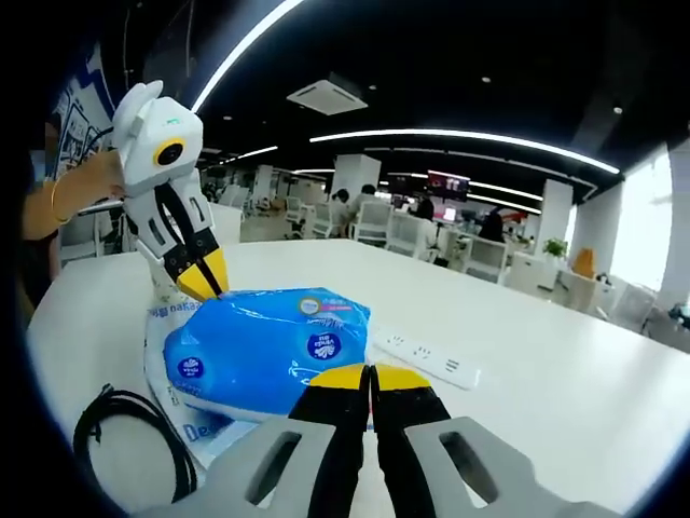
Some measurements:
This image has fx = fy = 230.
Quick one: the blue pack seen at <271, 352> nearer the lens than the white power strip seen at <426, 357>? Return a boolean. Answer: true
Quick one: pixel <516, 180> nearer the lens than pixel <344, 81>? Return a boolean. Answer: false
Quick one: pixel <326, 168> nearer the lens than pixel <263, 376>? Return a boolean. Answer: false
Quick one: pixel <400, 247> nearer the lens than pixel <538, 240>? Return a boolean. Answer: true
